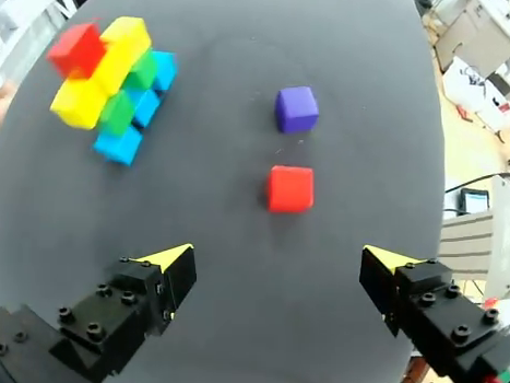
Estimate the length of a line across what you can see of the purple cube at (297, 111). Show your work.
Real span ≈ 4.2 cm
Endpoints: (297, 86), (297, 132)
Apparent span = 132 - 86 = 46 px
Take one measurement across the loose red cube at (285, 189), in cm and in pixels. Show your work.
Real span ≈ 3.5 cm
Endpoints: (268, 189), (313, 189)
Apparent span = 313 - 268 = 45 px
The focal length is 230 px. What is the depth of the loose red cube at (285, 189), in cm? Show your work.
Distance = focal length × real span / apparent span = 230 × 3.5 / 45 = 17.9 cm
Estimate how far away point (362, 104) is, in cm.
24.2
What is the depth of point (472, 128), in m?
1.305
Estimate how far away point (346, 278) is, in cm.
18.1
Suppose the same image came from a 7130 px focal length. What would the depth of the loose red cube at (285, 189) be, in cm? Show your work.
Distance = focal length × real span / apparent span = 7130 × 3.5 / 45 = 554.6 cm
